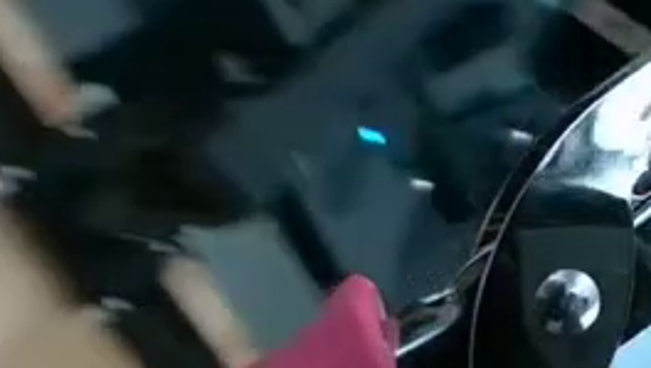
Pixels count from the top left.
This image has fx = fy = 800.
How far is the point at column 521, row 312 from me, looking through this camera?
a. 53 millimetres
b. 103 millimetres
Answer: b
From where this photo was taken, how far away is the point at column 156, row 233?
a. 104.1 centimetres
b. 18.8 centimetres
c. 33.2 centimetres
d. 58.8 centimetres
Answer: d
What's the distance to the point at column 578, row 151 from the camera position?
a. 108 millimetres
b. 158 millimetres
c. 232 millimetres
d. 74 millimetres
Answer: a
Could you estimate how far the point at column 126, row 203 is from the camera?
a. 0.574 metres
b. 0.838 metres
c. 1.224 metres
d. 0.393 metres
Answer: a
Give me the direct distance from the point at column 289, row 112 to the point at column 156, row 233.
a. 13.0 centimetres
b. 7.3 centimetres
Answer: a
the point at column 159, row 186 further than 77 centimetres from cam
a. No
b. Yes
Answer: a
